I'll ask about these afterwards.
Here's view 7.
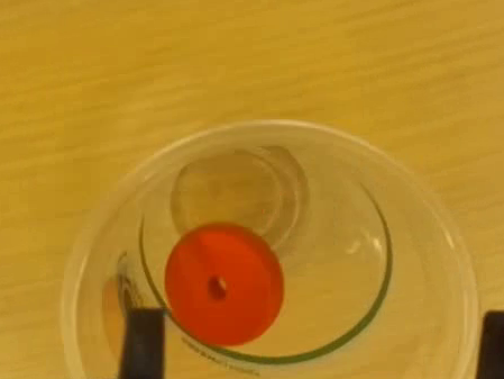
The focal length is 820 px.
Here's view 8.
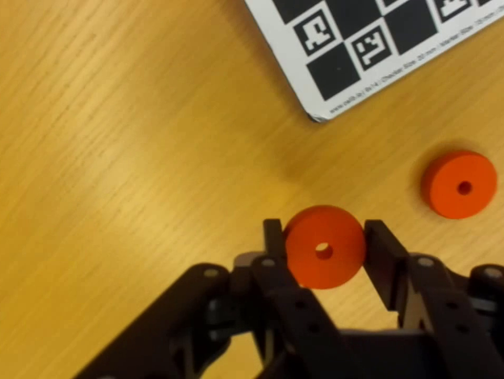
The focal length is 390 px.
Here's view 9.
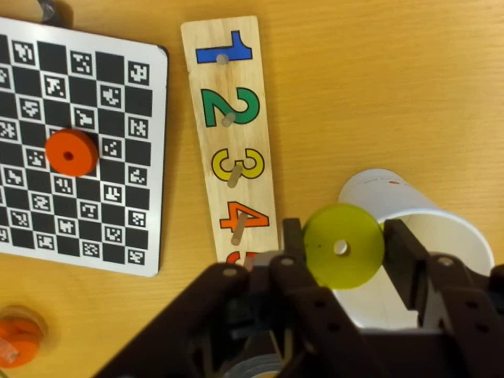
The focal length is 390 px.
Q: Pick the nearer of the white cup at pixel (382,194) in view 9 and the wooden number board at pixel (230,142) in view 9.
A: The white cup
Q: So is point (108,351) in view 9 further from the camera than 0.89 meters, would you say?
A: No
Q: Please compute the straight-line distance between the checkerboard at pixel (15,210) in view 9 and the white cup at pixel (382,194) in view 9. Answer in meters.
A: 0.30 meters
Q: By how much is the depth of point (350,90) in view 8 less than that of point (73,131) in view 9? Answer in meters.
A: 0.11 meters
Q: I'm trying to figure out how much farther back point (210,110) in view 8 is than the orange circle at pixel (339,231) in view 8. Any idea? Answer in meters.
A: 0.03 meters
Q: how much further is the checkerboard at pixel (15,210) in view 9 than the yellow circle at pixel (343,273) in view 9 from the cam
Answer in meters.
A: 0.17 meters
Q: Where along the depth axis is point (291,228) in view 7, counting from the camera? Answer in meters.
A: 0.30 meters
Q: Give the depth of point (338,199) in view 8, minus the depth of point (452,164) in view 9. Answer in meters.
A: -0.09 meters
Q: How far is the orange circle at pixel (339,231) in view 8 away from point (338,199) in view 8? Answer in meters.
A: 0.05 meters
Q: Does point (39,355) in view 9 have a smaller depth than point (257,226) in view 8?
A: No
